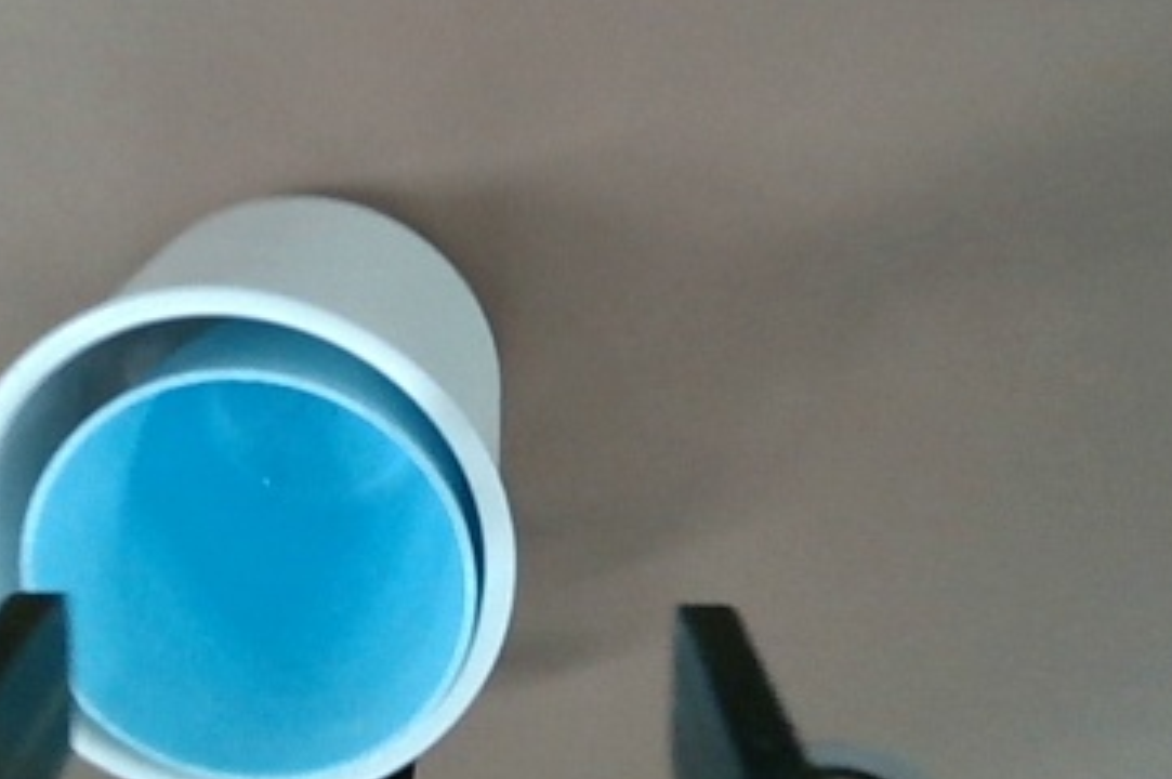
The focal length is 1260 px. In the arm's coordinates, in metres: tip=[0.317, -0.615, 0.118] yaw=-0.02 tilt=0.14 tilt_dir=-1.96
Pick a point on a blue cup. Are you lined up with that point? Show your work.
Blue cup: at (254, 576)
Spot straight below the gripper: (430, 376)
Error right in the image ≈ -0.033 m
Error up in the image ≈ -0.029 m
Image right, in the arm's axes = (cos(yaw), sin(yaw)) = (cos(-0.02), sin(-0.02)) = (1.000, -0.020)
Image up, in the arm's axes = (-sin(yaw), cos(yaw)) = (0.020, 1.000)
Move = error right * image right + error up * image up = -0.033 * (1.000, -0.020) + (-0.029) * (0.020, 1.000) = (-0.034, -0.028) m
Target = tip + move = (0.317, -0.615) + (-0.034, -0.028) = (0.283, -0.643) m
Distance to move = sqrt((-0.034)^2 + (-0.028)^2) = 0.044 m
Lined up (within 0.02 m)? 0.044 >= 0.02, so no
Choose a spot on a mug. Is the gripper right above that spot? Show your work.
Mug: at (378, 284)
Spot straight below the gripper: (430, 376)
Error right in the image ≈ -0.006 m
Error up in the image ≈ 0.036 m
Image right, in the arm's axes = (cos(yaw), sin(yaw)) = (cos(-0.02), sin(-0.02)) = (1.000, -0.020)
Image up, in the arm's axes = (-sin(yaw), cos(yaw)) = (0.020, 1.000)
Move = error right * image right + error up * image up = -0.006 * (1.000, -0.020) + 0.036 * (0.020, 1.000) = (-0.005, 0.036) m
Target = tip + move = (0.317, -0.615) + (-0.005, 0.036) = (0.312, -0.579) m
Distance to move = sqrt((-0.005)^2 + 0.036^2) = 0.036 m
Lined up (within 0.02 m)? 0.036 >= 0.02, so no
